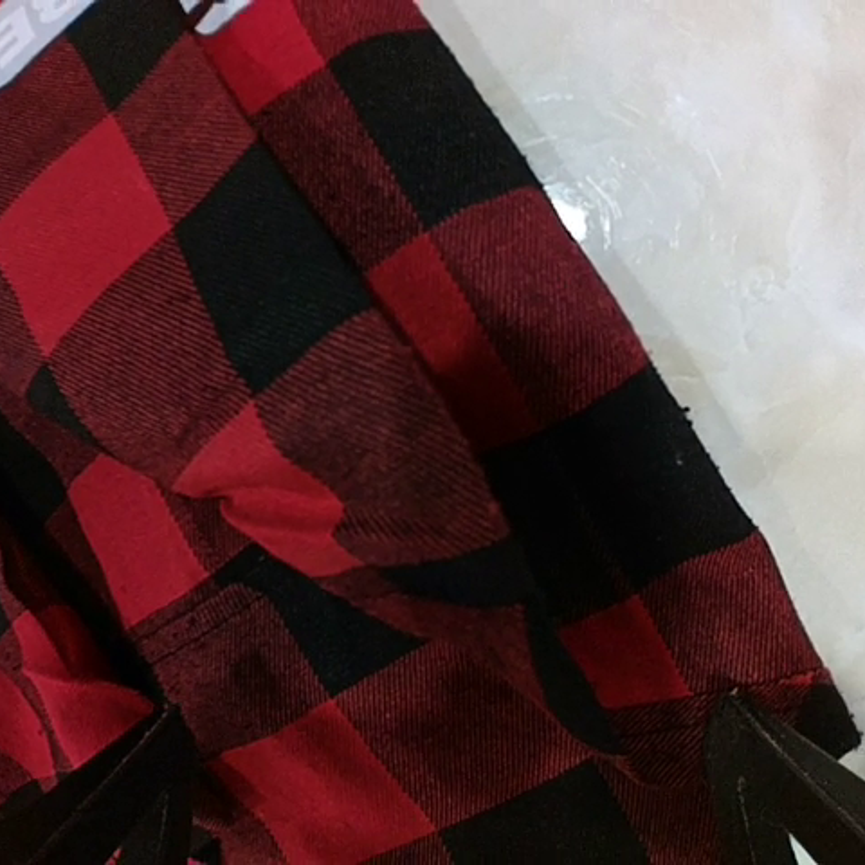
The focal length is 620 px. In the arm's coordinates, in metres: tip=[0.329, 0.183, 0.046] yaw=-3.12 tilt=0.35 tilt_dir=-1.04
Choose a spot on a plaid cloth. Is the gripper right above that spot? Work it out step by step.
Plaid cloth: at (254, 377)
Where the gripper would land: (472, 673)
Gap right in the picture ~ -0.032 m
Gap up in the picture ~ 0.062 m
Picture right, in the arm's axes = (cos(yaw), sin(yaw)) = (cos(-3.12), sin(-3.12)) = (-1.000, -0.022)
Picture up, in the arm's axes = (-sin(yaw), cos(yaw)) = (0.022, -1.000)
Move = gap right * picture right + gap up * picture up = -0.032 * (-1.000, -0.022) + 0.062 * (0.022, -1.000) = (0.033, -0.061) m
Goal = tip + move = (0.329, 0.183) + (0.033, -0.061) = (0.362, 0.122) m
Distance to move = sqrt(0.033**2 + (-0.061)**2) = 0.069 m
Lined up (within 0.02 m)? 0.069 >= 0.02, so no
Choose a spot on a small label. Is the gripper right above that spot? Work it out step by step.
Small label: at (2, 44)
Where the gripper would land: (472, 673)
Gap right in the picture ~ -0.106 m
Gap up in the picture ~ 0.145 m
Picture right, in the arm's axes = (cos(yaw), sin(yaw)) = (cos(-3.12), sin(-3.12)) = (-1.000, -0.022)
Picture up, in the arm's axes = (-sin(yaw), cos(yaw)) = (0.022, -1.000)
Move = gap right * picture right + gap up * picture up = -0.106 * (-1.000, -0.022) + 0.145 * (0.022, -1.000) = (0.109, -0.143) m
Goal = tip + move = (0.329, 0.183) + (0.109, -0.143) = (0.438, 0.040) m
Distance to move = sqrt(0.109**2 + (-0.143)**2) = 0.180 m
Lined up (within 0.02 m)? 0.180 >= 0.02, so no
